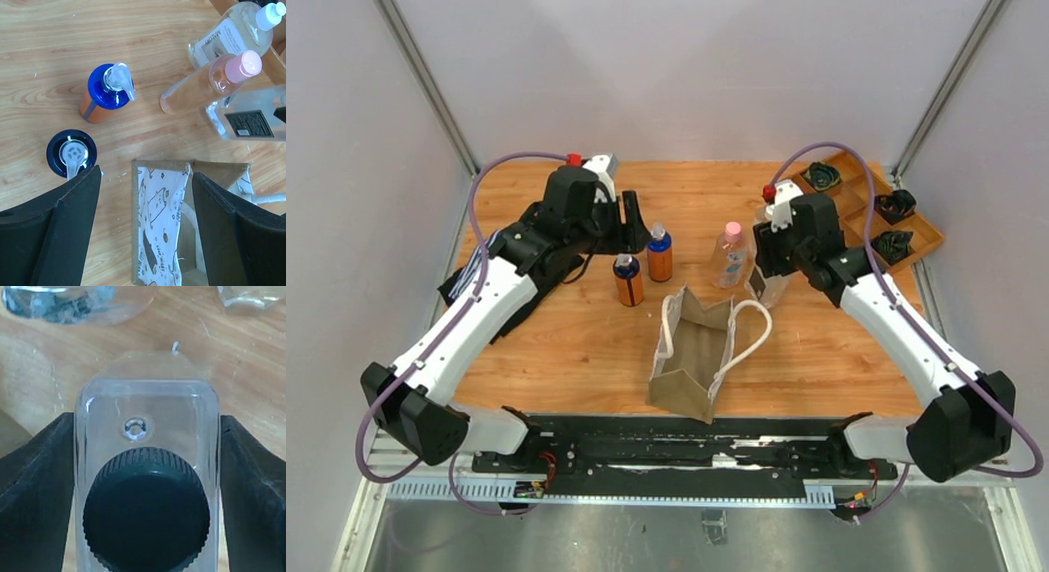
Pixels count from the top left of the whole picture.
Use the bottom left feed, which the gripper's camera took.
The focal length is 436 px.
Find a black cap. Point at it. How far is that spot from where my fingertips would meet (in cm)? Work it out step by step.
Where the fingertips would meet: at (148, 426), depth: about 14.9 cm
Black cap: at (145, 506), depth: about 11.4 cm
Ahead = object depth - fingertip depth = 11.4 - 14.9 = -3.5 cm
Right of the fingertips: about 0.1 cm
Down from the fingertips: about 1.6 cm
Distance = sqrt(ahead^2 + right^2 + down^2) = sqrt((-3.5)^2 + 0.1^2 + 1.6^2) = 3.8 cm
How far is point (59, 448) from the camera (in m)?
0.11
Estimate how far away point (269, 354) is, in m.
0.34
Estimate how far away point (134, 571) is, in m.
0.11
